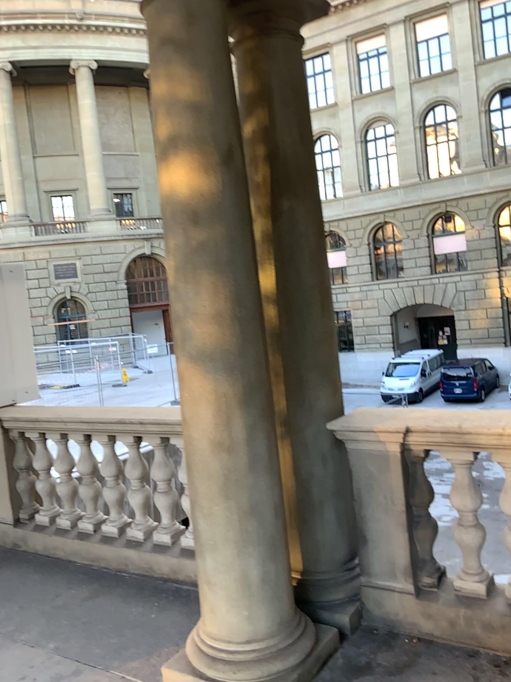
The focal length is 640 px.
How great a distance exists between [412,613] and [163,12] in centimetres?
286

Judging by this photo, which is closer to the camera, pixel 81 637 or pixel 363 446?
pixel 363 446

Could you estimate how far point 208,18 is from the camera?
2.63 m

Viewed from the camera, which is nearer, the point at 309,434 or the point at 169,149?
the point at 169,149

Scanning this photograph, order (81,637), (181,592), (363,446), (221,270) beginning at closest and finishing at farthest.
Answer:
(221,270), (363,446), (81,637), (181,592)

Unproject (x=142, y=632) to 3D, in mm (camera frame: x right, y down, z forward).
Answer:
(-568, 1461, 3297)

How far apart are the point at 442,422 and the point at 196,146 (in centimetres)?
161

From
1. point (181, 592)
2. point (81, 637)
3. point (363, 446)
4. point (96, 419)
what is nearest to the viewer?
point (363, 446)

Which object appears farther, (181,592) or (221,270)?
(181,592)

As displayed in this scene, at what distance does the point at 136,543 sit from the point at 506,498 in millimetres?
2347

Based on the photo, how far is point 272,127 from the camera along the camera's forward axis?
315 centimetres

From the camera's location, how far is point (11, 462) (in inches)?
185

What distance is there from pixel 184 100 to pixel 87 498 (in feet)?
9.31

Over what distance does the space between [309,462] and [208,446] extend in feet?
2.40

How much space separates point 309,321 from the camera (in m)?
3.18

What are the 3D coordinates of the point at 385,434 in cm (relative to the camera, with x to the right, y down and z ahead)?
(60, 43, 298)

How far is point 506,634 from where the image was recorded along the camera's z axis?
279 cm

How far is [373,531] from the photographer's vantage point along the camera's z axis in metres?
3.11

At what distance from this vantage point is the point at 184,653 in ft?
9.32

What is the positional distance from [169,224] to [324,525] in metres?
1.67

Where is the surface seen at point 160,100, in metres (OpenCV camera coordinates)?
(-0.39, -0.99, 2.62)

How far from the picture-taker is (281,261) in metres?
3.20

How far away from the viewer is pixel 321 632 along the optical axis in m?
2.92
